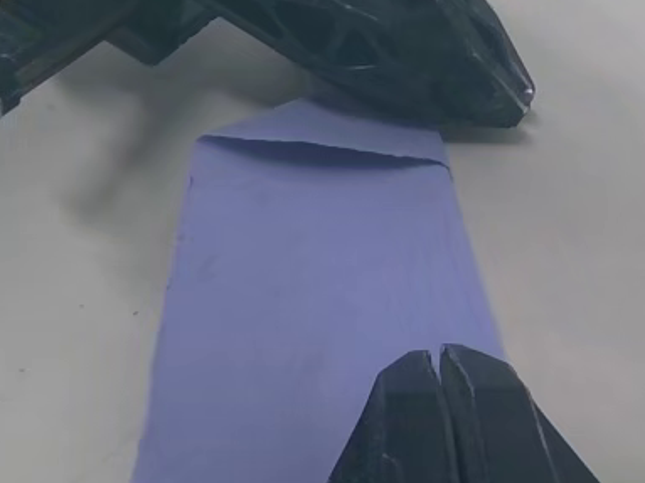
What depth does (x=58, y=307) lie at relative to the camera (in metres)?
0.125

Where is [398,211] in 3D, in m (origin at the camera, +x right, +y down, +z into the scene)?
(0.015, -0.006, 0.134)

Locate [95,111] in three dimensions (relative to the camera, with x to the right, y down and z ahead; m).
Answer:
(-0.052, -0.029, 0.160)

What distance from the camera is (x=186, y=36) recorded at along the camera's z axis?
143 mm

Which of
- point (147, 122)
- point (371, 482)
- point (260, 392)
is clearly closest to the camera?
point (371, 482)

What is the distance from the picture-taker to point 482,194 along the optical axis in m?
0.136

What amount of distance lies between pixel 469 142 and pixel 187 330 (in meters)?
0.075

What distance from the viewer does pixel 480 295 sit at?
0.388 feet

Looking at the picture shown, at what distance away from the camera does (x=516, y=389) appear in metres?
0.075

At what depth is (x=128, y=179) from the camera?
14.4 cm

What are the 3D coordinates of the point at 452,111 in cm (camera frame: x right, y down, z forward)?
(2.7, -2.7, 13.9)

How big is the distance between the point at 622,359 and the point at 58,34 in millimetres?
113

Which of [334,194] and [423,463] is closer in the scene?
[423,463]

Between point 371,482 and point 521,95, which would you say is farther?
point 521,95

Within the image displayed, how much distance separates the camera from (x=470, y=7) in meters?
0.130

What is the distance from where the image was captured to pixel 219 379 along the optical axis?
106 mm

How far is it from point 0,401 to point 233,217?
0.171 feet

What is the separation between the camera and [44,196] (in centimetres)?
14.5

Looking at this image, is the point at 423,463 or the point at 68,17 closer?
the point at 423,463

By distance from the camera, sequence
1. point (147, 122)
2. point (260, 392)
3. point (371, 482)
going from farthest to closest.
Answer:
point (147, 122) → point (260, 392) → point (371, 482)

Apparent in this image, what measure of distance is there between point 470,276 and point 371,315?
0.021m

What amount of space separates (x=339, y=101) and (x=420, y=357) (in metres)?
0.075
